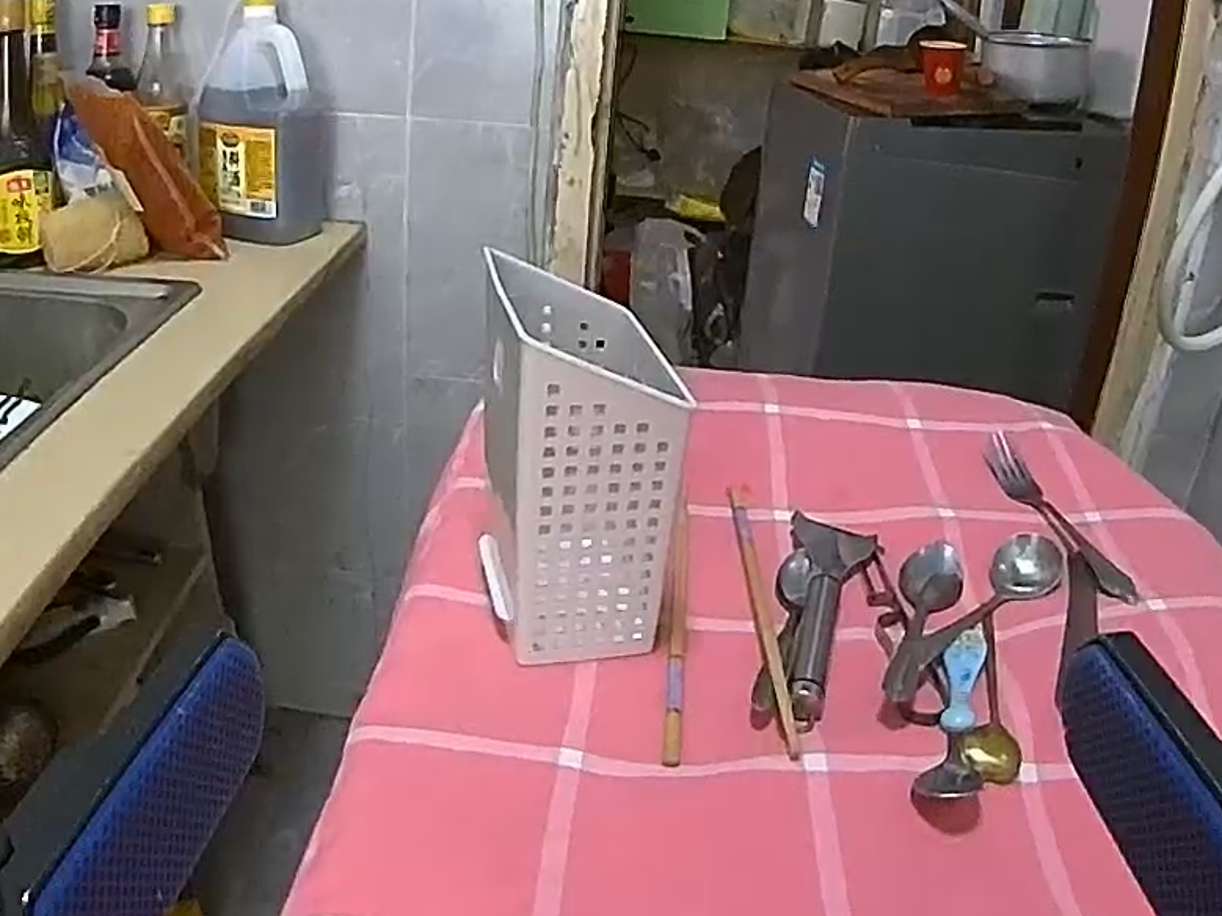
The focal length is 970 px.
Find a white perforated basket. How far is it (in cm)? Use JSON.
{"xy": [587, 407], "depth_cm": 38.4}
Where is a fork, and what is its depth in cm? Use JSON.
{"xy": [1006, 463], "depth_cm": 62.5}
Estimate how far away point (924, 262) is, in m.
1.430
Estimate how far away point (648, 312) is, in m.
1.987
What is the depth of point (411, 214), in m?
1.019
